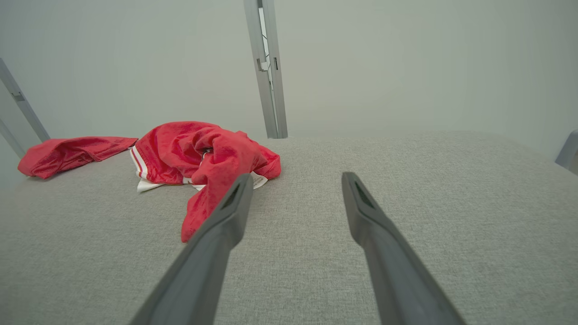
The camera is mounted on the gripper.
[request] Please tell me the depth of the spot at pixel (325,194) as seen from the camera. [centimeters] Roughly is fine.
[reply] 29cm
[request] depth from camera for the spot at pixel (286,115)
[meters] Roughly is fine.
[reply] 0.75m
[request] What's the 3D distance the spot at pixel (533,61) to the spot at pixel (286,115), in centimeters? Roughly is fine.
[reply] 72cm
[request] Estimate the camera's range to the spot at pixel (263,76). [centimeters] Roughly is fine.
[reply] 70cm
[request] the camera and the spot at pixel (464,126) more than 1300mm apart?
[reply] no
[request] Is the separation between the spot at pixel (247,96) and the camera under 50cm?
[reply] no
